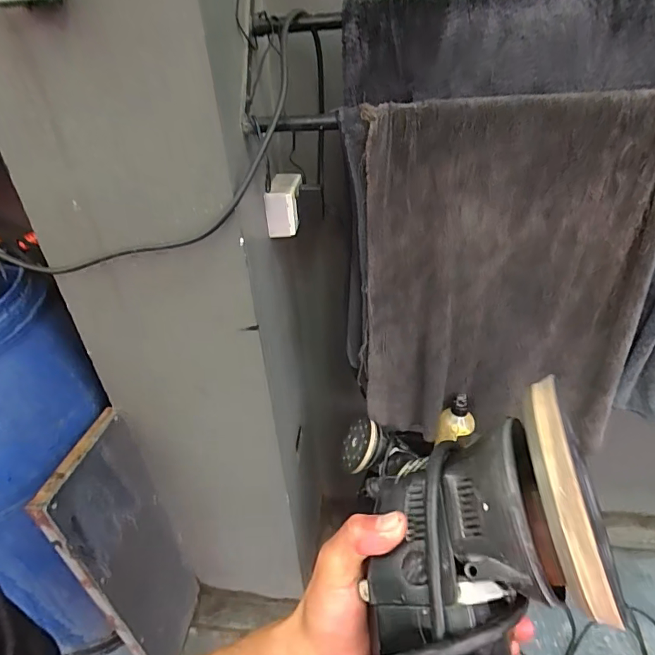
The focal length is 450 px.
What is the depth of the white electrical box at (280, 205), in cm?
80.0
